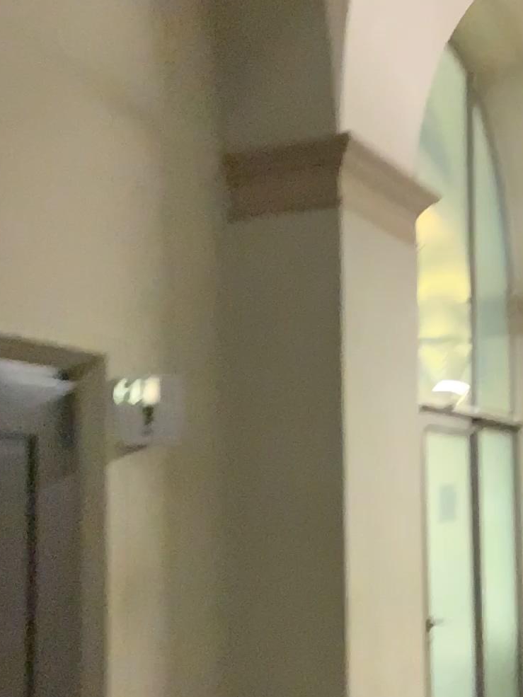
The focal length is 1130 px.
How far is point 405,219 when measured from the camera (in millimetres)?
4905

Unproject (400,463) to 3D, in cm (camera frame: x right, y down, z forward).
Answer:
(57, 48, 464)

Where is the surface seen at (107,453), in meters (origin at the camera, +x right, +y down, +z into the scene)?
(-0.50, 0.34, 3.73)

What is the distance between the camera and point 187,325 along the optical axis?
4.30 meters

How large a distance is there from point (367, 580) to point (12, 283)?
1813 millimetres

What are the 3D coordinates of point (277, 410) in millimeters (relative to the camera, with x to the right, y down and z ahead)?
(61, 233, 4249)

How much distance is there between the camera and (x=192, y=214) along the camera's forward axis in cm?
441

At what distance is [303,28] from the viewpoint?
14.1ft

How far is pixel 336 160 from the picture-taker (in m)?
4.40

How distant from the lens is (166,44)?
430cm

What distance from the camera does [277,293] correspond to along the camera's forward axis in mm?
4325

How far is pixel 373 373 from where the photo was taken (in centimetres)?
449

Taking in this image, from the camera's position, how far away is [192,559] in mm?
4174
